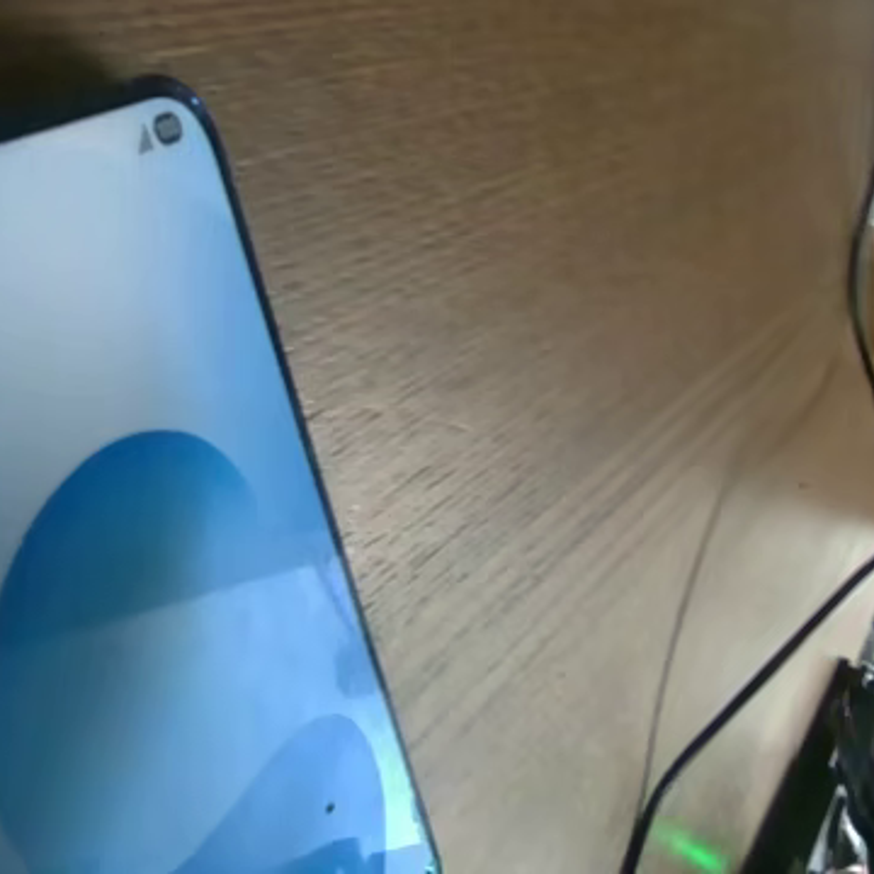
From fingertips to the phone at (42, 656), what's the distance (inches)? ~1.9 inches
